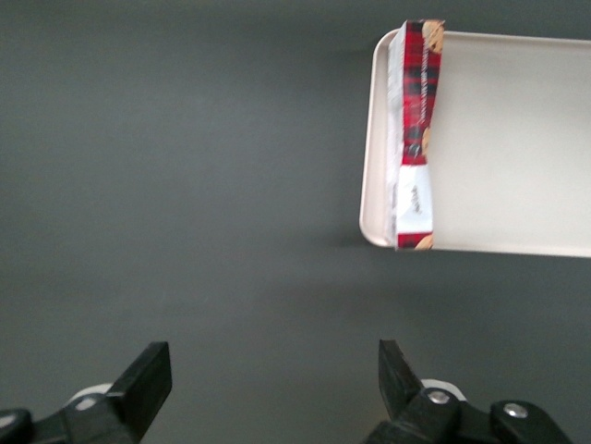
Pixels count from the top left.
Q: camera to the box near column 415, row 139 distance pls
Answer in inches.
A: About 15.6 inches.
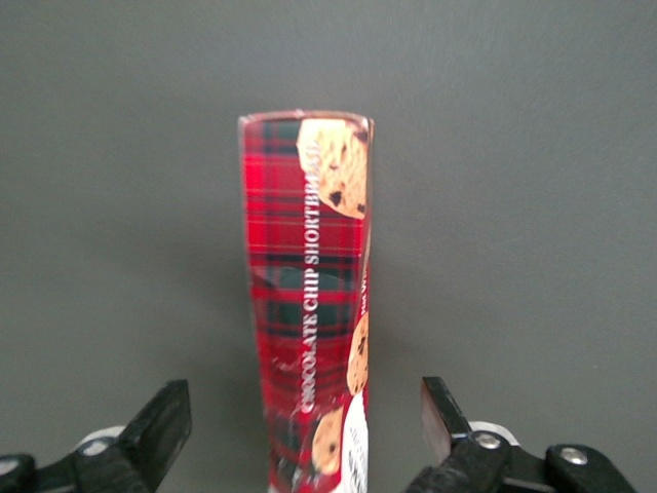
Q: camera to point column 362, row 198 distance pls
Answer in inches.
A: About 6.2 inches.
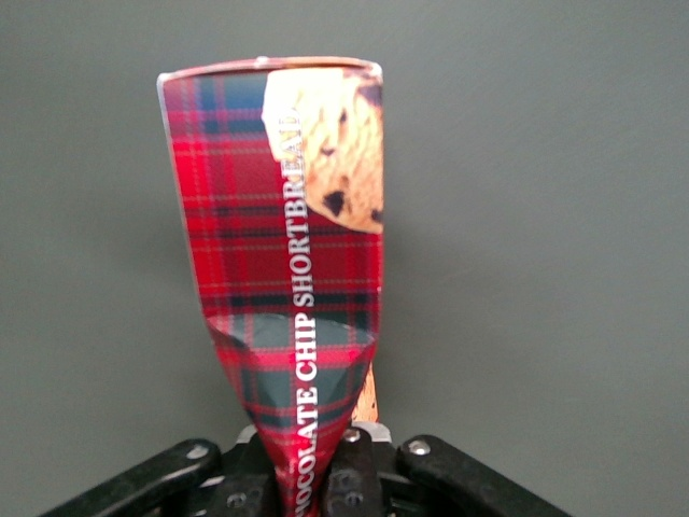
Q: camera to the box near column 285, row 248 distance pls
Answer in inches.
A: About 3.6 inches.
